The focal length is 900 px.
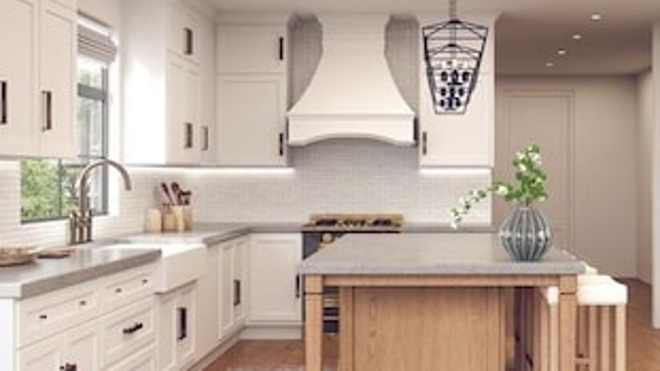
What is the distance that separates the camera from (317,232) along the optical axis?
7.02m

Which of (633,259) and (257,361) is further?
(633,259)

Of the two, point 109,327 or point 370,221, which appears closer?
point 109,327

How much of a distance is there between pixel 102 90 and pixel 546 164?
257 inches

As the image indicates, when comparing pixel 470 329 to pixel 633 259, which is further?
pixel 633 259

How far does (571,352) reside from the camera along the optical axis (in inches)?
158

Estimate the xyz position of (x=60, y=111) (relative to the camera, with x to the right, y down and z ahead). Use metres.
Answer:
(-1.26, -0.35, 4.41)

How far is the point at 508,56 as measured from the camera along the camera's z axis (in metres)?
9.47

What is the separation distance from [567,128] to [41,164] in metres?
7.47

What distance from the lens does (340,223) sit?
7169mm

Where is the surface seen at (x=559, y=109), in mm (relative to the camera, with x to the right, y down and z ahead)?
(2905, -968, 11155)

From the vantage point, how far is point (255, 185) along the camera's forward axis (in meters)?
7.64

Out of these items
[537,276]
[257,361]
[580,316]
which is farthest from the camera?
[257,361]

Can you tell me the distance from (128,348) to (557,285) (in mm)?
2111

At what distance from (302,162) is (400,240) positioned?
2.48 m

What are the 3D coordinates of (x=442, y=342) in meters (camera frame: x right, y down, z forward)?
(0.55, 0.77, 4.38)

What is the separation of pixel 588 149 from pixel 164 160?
256 inches

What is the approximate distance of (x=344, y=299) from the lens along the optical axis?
4.45m

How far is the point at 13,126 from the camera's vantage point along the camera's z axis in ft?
13.0

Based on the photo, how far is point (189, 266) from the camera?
551 centimetres

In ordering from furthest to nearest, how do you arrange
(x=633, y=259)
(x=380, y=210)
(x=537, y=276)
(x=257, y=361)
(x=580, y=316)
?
(x=633, y=259) → (x=380, y=210) → (x=257, y=361) → (x=580, y=316) → (x=537, y=276)

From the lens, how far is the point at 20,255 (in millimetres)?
4099

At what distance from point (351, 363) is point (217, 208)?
3.45m
